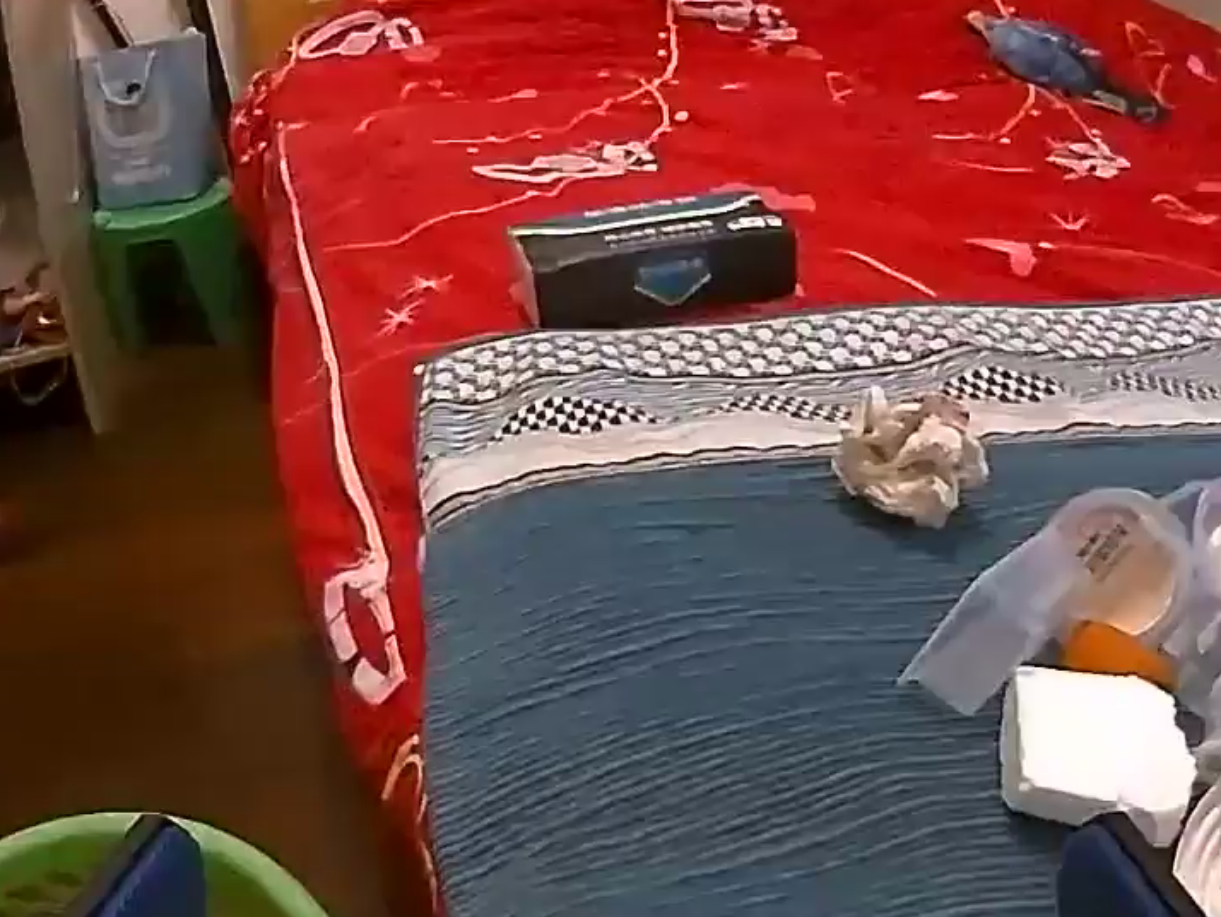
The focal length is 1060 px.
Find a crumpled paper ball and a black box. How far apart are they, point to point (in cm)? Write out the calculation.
Crumpled paper ball: pixel (908, 461), depth ≈ 45.1 cm
Black box: pixel (655, 255), depth ≈ 64.2 cm
Difference in the image plane ≈ 17.5 cm
Depth difference = 64.2 - 45.1 = 19.1 cm
Total distance = √(difference in the image plane² + depth difference²) = √(17.5² + 19.1²) = 25.9 cm
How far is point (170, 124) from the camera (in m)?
1.606
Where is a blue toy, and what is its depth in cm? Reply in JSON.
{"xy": [1054, 59], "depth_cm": 134.2}
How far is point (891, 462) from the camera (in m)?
0.459
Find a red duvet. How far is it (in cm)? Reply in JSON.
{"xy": [1139, 187], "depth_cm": 96.3}
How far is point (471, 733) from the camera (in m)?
0.385
